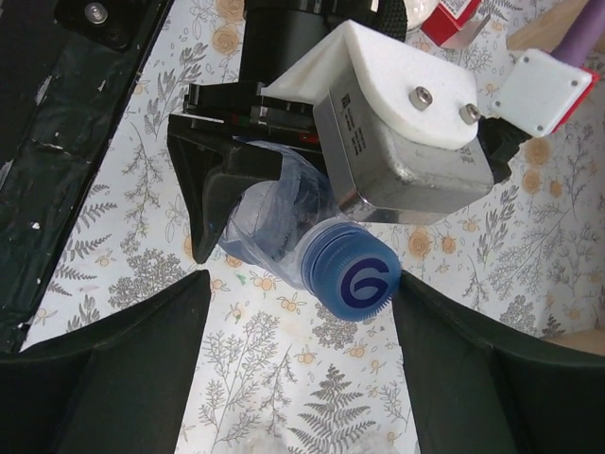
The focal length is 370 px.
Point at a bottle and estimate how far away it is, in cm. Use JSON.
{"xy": [288, 229], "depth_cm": 15.3}
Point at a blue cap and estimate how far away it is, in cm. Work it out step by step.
Location: (352, 271)
Endpoints: (316, 238), (386, 303)
Span in the image = √((386 − 316)² + (303 − 238)²) = 96 px
True span ≈ 3.5 cm
Distance from the camera = focal length × true span / span in the image = 370 × 3.5 / 96 = 13.5 cm
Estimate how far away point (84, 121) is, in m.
0.36
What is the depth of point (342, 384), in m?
0.41
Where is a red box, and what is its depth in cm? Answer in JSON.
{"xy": [450, 16], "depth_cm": 39.9}
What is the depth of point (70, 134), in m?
0.36
